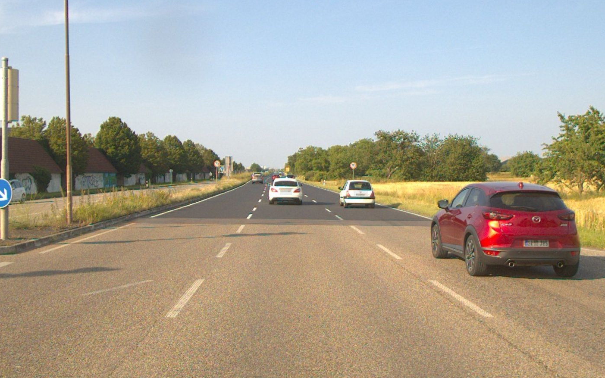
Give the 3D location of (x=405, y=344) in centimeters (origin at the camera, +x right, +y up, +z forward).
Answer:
(97, -140, 661)

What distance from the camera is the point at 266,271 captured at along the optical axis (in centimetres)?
1175

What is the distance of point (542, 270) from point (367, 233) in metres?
8.84

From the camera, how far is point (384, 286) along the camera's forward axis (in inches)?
399

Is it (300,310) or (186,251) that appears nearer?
(300,310)

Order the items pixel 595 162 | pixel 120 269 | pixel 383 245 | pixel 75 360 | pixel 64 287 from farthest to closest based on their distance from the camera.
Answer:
pixel 595 162, pixel 383 245, pixel 120 269, pixel 64 287, pixel 75 360

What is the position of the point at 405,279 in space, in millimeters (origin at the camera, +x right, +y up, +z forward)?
(1614, -1356, 10989)

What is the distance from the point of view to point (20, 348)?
627 cm

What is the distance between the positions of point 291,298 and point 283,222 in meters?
15.1

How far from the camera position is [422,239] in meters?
18.3

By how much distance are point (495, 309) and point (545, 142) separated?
33515 mm

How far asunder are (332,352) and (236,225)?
54.0 feet

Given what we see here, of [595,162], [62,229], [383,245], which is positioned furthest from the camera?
[595,162]

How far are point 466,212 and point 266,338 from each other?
625 cm

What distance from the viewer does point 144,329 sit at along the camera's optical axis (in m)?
7.11

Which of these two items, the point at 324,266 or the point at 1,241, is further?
the point at 1,241

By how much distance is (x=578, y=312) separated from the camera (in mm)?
8399

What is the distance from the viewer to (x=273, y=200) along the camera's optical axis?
3798cm

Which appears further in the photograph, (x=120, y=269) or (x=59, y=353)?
(x=120, y=269)

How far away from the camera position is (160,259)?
42.7 ft

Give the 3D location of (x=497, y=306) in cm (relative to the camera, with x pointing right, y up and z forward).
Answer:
(244, -140, 878)

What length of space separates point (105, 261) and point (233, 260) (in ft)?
7.65

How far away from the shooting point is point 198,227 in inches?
841
